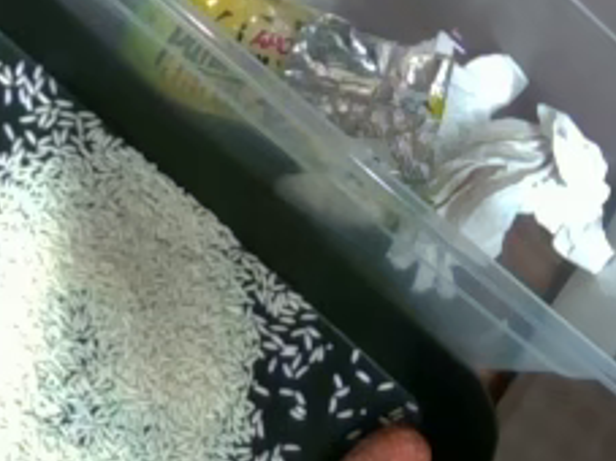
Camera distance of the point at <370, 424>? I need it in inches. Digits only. 13.9
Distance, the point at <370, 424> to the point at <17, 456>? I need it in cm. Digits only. 13.7
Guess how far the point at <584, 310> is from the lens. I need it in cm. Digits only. 36.4
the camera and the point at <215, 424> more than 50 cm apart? no
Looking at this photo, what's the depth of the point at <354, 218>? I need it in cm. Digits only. 31.2
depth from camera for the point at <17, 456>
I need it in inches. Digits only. 12.0
